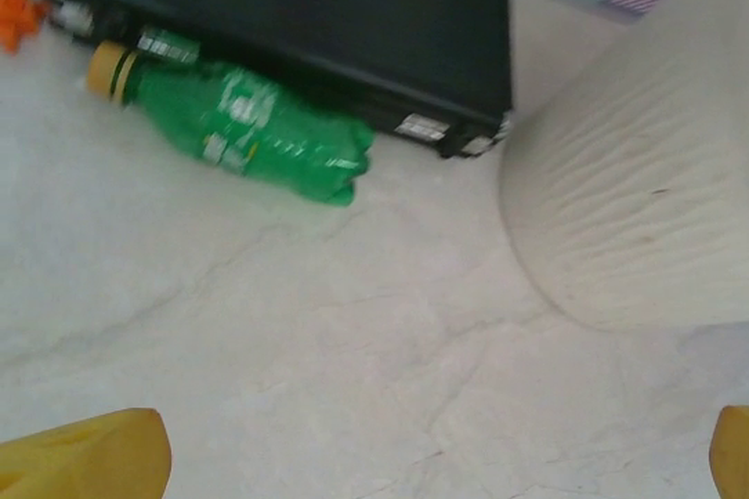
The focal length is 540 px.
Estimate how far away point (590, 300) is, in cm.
41.3
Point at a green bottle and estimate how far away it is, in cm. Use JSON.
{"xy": [219, 112], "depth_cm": 29.8}
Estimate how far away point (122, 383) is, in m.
0.288
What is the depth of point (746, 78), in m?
0.257
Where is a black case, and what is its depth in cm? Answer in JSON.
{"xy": [369, 6], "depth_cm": 36.3}
